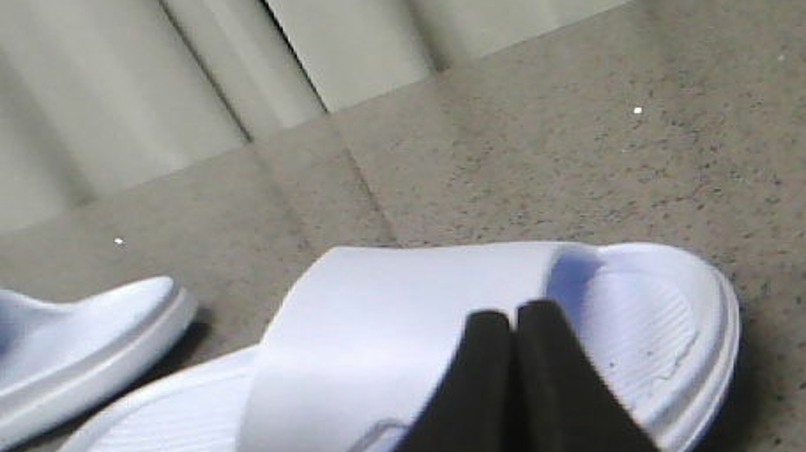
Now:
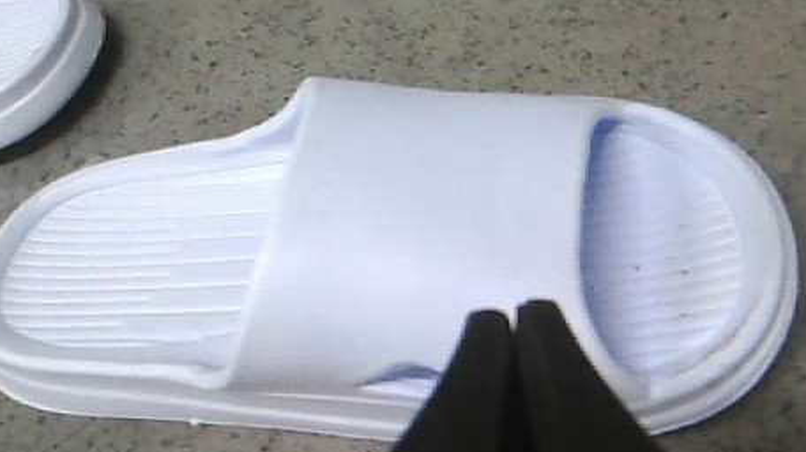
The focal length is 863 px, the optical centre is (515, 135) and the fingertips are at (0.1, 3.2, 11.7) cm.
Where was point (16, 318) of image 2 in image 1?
out of view
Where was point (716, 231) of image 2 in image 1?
[674, 315]
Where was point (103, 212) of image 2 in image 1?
[160, 417]
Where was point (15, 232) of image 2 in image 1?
[88, 434]
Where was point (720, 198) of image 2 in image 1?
[676, 291]
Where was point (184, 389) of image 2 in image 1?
out of view
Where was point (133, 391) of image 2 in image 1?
out of view
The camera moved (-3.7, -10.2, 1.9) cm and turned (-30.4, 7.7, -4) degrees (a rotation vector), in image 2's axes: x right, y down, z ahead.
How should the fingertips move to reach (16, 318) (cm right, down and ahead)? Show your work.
Match in image 1: out of view, so can't triangulate
Depth by eye ≈ 25.9 cm
Right of the camera ≈ -14.8 cm
Down from the camera ≈ 5.4 cm
Offset = (right, down, depth) - fingertips = (-14.8, 5.4, 25.9) - (0.1, 3.2, 11.7) = (-14.9, 2.2, 14.2) cm
Between the fingers? no
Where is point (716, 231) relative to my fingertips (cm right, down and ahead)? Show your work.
Match in image 1: (674, 315)
Lens distortion: small
Without the rotation = (674, 315) rotated by (30.4, -7.7, 4) degrees = (560, -148)
Shift in y = -148 - 231 = -379 px
Pixels from centre = -148 - 135 = -283 px
Depth = (focal length × move down - pixels from centre × move ahead) / shift = (863 × (-10.2) - (-283) × 1.9) / (-379) = (-8802.6 - (-537.7)) / (-379) = -8264.9 / (-379) = 21.8 cm
Right of the camera = (x - centre x) × depth / focal length = (716 - 515) × 21.8 / 863 = 5.1 cm
Down from the camera = (y - centre y) × depth / focal length = (231 - 135) × 21.8 / 863 = 2.4 cm
Offset = (right, down, depth) - fingertips = (5.1, 2.4, 21.8) - (0.1, 3.2, 11.7) = (5.0, -0.8, 10.1) cm
Between the fingers? no
